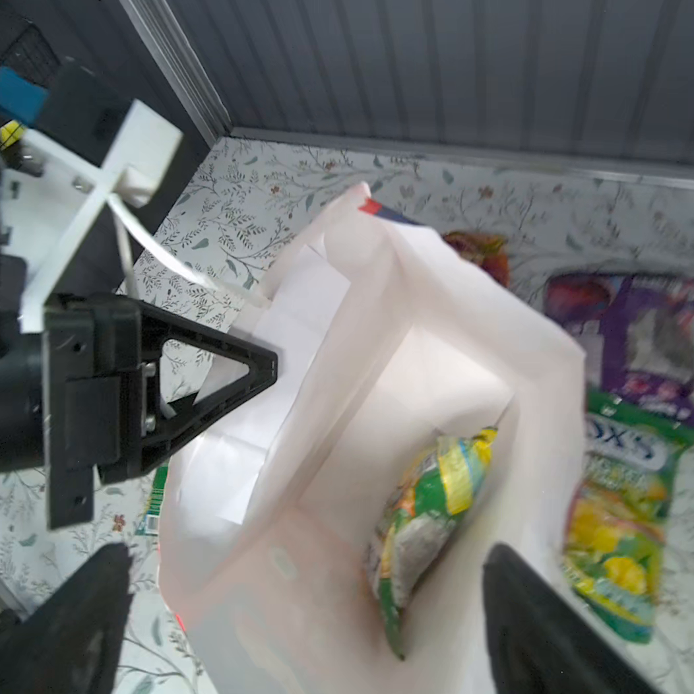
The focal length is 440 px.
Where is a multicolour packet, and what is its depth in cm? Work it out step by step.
Location: (634, 444)
Endpoints: (594, 610), (646, 412)
Size in pixels = √((646 - 594)² + (610 - 412)²) = 205 px
True size ≈ 15.1 cm
Depth = focal length × true size / size in pixels = 440 × 15.1 / 205 = 32.4 cm
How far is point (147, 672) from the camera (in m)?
0.44
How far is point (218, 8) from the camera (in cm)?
64.7
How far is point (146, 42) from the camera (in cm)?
71.2
